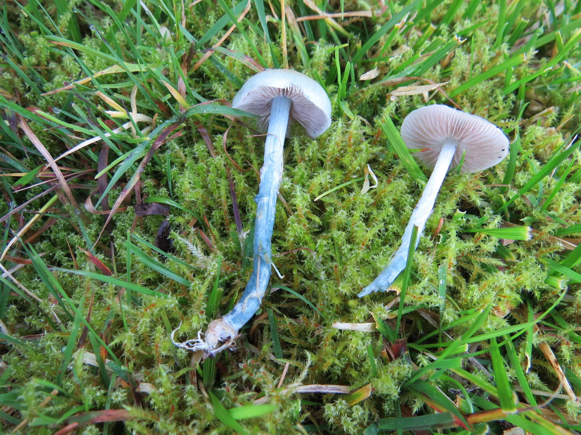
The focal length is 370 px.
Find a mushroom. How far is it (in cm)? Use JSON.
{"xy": [276, 115], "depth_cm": 11.2}
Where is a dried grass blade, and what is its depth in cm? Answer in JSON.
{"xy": [139, 172], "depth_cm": 11.0}
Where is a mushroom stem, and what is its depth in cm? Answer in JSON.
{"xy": [261, 243], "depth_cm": 10.1}
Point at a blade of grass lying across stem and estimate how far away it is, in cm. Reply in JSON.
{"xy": [406, 275], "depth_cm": 8.9}
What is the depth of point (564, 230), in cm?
10.7
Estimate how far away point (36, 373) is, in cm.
9.0
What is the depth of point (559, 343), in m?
0.101
